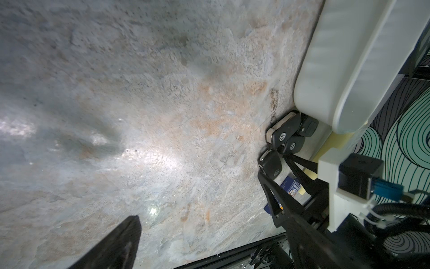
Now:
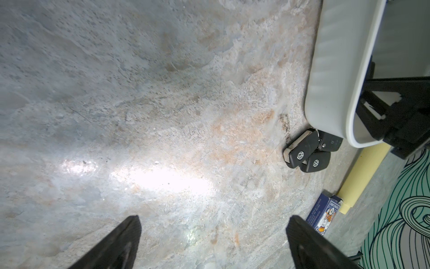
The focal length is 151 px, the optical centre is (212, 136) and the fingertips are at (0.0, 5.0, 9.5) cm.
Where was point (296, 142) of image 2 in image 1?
[280, 122]
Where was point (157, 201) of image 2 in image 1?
[119, 171]
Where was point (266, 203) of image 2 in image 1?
[241, 182]
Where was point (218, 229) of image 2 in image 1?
[190, 206]
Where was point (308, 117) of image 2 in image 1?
[296, 98]
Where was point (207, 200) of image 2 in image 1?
[182, 175]
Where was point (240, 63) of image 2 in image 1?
[244, 8]
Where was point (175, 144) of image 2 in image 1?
[150, 99]
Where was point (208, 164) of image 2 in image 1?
[189, 133]
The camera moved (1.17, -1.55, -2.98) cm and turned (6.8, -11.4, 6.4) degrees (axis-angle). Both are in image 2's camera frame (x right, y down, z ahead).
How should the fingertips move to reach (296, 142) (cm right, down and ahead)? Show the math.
Same point in image 1: (280, 122)
Lens distortion: small
Corrected for the turn = (280, 122) rotated by (-6.8, 11.4, -6.4) degrees = (318, 129)
Shift in x = 318 - 296 = 22 px
Pixels from centre = 318 - 212 = 106 px
Depth = (focal length * move right - pixels from centre * move ahead) / shift = (151 * 1.17 - 106 * (-2.98)) / 22 = (176.67 - (-315.88)) / 22 = 492.55 / 22 = 22.4 cm
Right of the camera = (x - centre x) * depth / focal length = (296 - 212) * 22.4 / 151 = 12.5 cm
Down from the camera = (y - centre y) * depth / focal length = (142 - 136) * 22.4 / 151 = 0.9 cm
Offset = (right, down, depth) - fingertips = (12.5, 0.9, 22.4) - (0.0, 5.0, 9.5) = (12.5, -4.1, 12.9) cm
Would closing now pinch that exact spot? no
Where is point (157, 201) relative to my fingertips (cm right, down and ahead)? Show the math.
Same point in image 1: (119, 171)
Lens distortion: small
Corrected for the turn = (119, 171) rotated by (-6.8, 11.4, -6.4) degrees = (159, 194)
Shift in y = 194 - 201 = -7 px, too small to triangulate
Depth: about 16.2 cm
Right of the camera: about -5.9 cm
Down from the camera: about 6.5 cm
Offset = (right, down, depth) - fingertips = (-5.9, 6.5, 16.2) - (0.0, 5.0, 9.5) = (-5.9, 1.5, 6.7) cm
Would closing now pinch that exact spot? no
